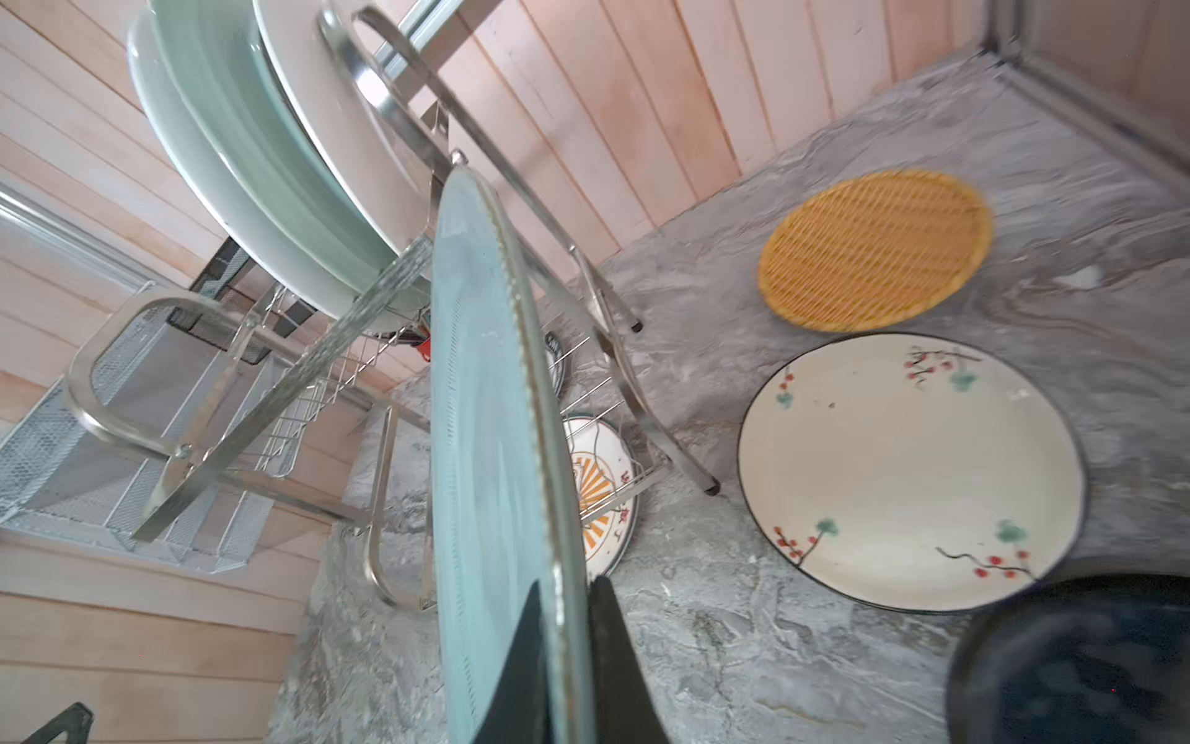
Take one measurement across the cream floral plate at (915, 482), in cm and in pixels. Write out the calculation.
Real size ~ 18.9 cm
Edges: (900, 609), (923, 336)
Size in the image = sqrt((923 - 900)**2 + (609 - 336)**2) = 274 px
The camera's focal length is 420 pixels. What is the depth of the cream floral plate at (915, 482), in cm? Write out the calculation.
Depth = focal length * real size / size in the image = 420 * 18.9 / 274 = 29.0 cm
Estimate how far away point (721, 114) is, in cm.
54.3
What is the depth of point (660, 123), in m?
0.55
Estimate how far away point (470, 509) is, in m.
0.17
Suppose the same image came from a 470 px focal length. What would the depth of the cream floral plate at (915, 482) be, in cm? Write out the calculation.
Depth = focal length * real size / size in the image = 470 * 18.9 / 274 = 32.4 cm
